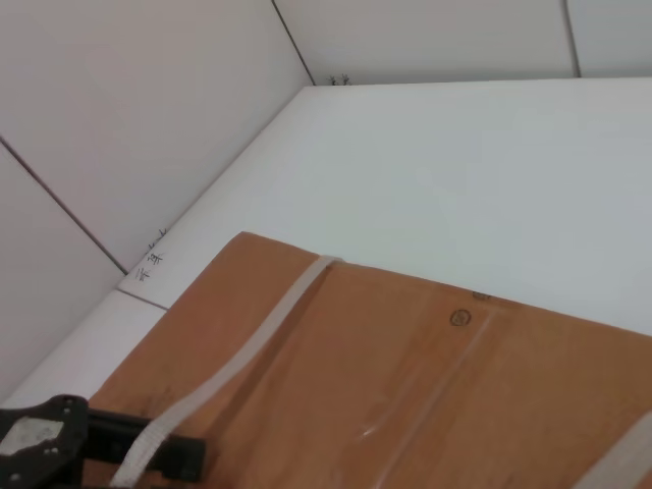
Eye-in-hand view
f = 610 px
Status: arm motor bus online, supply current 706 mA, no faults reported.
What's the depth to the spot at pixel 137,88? 0.797 m.
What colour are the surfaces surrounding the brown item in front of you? White or light grey
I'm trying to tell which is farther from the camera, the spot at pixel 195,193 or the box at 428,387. The spot at pixel 195,193.
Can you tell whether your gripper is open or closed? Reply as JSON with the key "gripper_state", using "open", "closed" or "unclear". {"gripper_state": "unclear"}
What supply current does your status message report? The reported supply current is 706 mA.
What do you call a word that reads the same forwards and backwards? A word that reads the same in both directions is called a palindrome.
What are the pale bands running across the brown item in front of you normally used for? Bands like these are normally used to hold a package closed or bundle things together.
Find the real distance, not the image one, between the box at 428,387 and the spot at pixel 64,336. 0.583 m.
